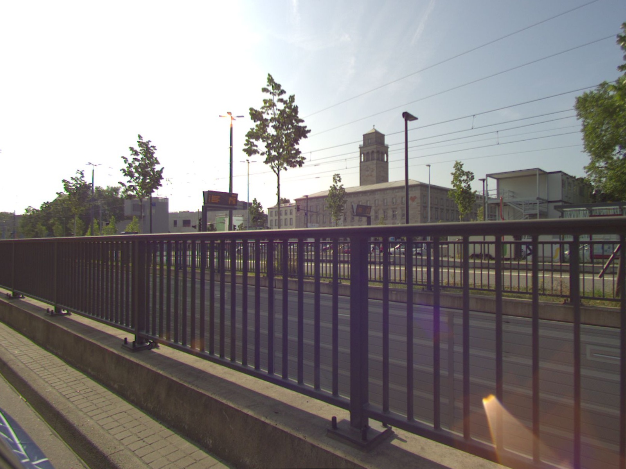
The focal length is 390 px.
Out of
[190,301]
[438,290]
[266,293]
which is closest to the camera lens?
[438,290]

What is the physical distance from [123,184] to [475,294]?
57.8ft

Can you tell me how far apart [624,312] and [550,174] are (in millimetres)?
38303

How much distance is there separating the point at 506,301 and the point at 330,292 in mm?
3969

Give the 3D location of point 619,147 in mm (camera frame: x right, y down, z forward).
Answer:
(32298, -8909, 40658)

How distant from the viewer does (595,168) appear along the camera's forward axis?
152 feet

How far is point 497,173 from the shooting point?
128ft

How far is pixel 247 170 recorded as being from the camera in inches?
2455

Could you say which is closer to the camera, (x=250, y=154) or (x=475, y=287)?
(x=475, y=287)

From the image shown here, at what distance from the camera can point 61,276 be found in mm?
5034

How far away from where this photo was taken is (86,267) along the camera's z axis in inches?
172

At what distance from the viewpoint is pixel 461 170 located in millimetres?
24327

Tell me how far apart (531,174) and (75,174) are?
39926 millimetres

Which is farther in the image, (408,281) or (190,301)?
(190,301)

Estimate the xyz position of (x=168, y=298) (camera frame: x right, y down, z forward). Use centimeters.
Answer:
(-530, 230, 1442)

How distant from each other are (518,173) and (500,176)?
1.76m

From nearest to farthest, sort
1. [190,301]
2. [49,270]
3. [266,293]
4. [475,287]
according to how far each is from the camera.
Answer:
1. [49,270]
2. [475,287]
3. [266,293]
4. [190,301]

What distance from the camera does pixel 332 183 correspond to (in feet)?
102

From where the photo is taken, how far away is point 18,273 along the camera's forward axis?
6.61m

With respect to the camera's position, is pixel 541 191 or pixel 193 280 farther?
pixel 541 191

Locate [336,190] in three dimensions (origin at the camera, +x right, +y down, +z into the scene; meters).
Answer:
(1.83, -3.36, 30.56)

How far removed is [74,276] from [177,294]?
9751 mm

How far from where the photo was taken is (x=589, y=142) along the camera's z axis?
40511 millimetres
